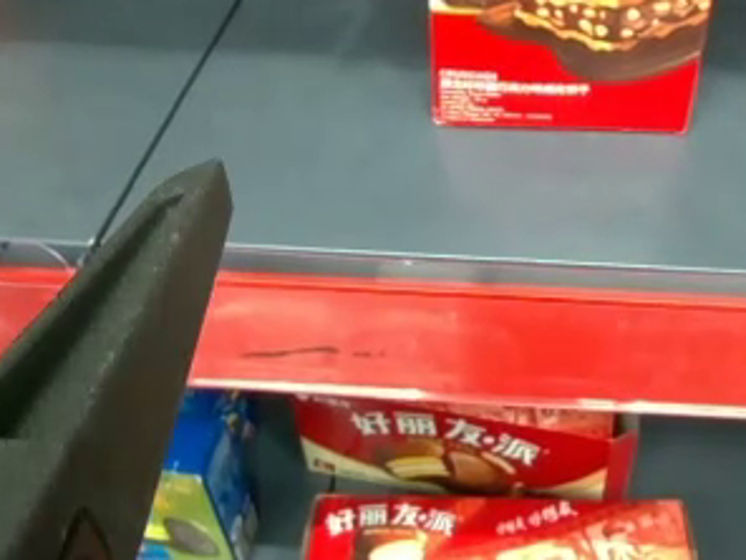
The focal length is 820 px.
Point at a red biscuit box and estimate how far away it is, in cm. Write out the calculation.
Pixel: (505, 452)
Edge pixels: (303, 440), (631, 459)
Apparent size = √((631 − 303)² + (459 − 440)²) = 329 px
Physical size ≈ 25.5 cm
Depth = focal length × physical size ÷ apparent size = 820 × 25.5 ÷ 329 = 63.6 cm
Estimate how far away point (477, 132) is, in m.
0.33
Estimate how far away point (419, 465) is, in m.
0.63
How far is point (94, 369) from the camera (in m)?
0.08
